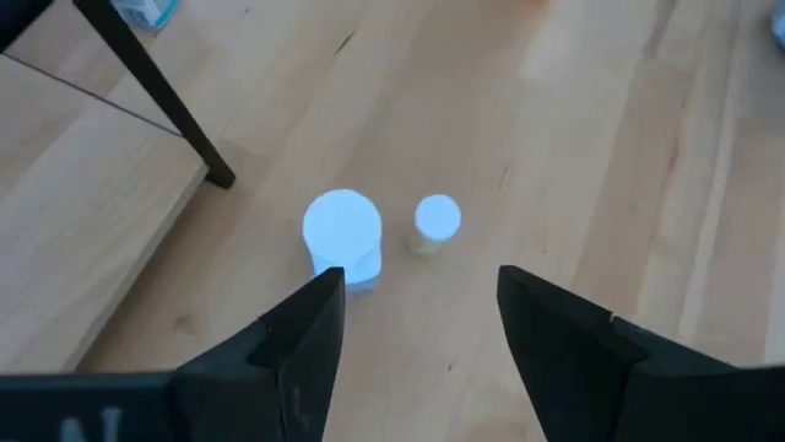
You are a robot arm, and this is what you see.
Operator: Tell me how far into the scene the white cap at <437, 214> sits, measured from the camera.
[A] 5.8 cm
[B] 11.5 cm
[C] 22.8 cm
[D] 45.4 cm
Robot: C
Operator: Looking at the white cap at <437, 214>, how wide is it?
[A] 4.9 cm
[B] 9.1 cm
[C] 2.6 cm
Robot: C
